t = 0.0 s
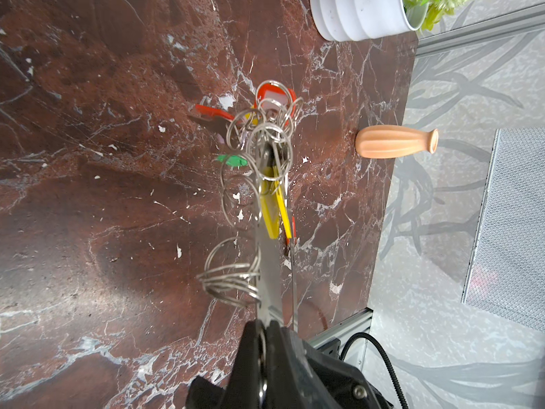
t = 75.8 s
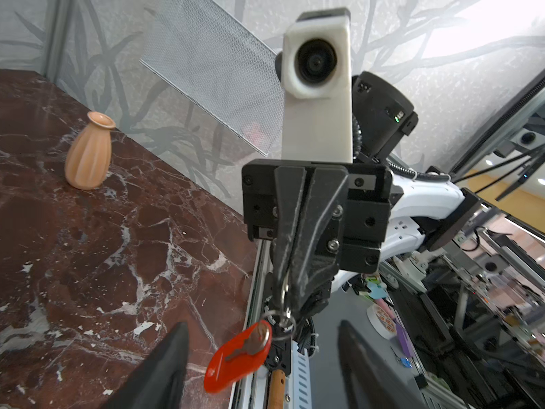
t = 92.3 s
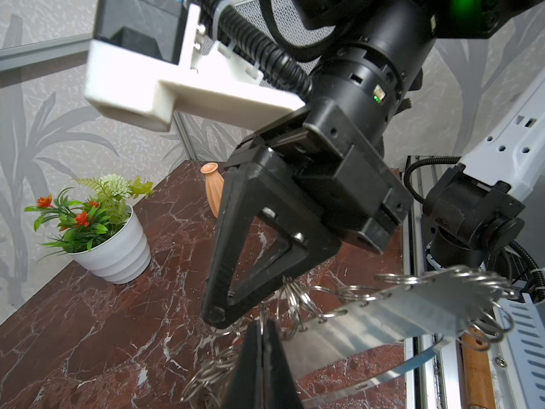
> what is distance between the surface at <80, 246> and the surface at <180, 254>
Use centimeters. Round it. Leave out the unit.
18
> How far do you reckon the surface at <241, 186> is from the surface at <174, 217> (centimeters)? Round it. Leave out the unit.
55
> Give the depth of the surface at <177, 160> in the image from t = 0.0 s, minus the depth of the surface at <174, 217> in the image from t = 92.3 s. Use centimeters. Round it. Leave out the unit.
-38
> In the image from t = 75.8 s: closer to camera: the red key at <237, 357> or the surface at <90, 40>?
red key at <237, 357>
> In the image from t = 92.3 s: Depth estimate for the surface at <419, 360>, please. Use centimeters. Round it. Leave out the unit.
28
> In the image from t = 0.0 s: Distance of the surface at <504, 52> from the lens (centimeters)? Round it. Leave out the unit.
57
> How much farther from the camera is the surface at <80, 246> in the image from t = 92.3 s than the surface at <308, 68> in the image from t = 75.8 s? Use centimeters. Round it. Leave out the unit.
26
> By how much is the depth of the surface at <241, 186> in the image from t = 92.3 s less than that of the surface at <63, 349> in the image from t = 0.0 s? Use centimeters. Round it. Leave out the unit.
7
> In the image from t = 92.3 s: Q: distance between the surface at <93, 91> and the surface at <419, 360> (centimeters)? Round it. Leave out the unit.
38
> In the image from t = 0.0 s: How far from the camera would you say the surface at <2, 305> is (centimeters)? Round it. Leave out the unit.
15
